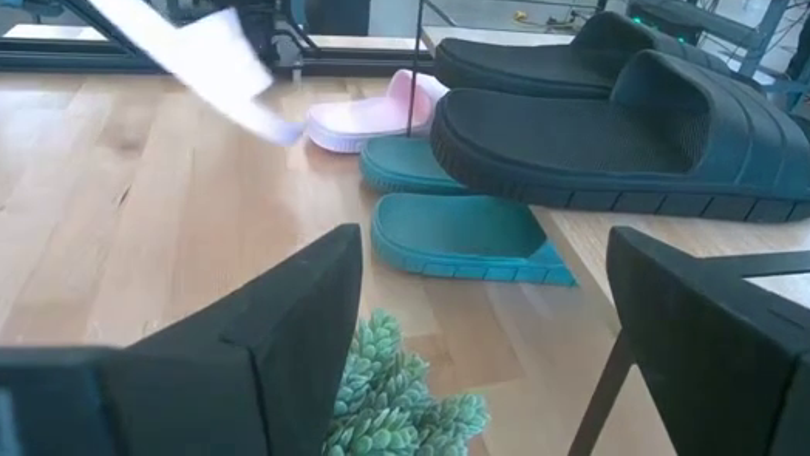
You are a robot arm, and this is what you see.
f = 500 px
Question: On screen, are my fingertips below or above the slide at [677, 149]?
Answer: below

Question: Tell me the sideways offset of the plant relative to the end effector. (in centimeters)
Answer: 2.3 left

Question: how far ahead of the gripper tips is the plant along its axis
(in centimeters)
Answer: 3.3

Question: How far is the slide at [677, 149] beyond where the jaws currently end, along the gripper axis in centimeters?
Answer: 16.6

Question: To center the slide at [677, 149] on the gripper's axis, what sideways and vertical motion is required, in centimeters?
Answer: 12.4 right, 2.6 down

